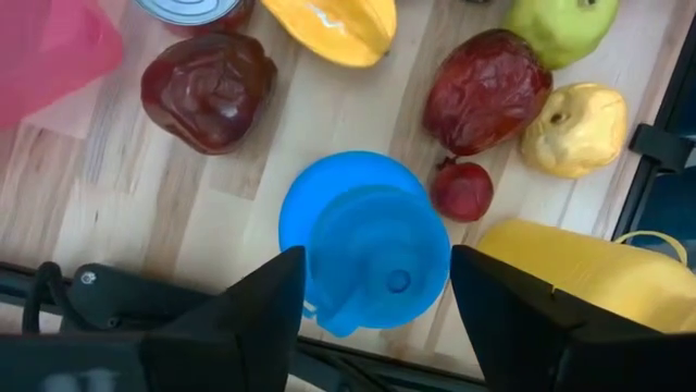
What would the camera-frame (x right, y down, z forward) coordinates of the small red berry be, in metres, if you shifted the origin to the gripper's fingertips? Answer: (0.073, -0.026, 0.152)
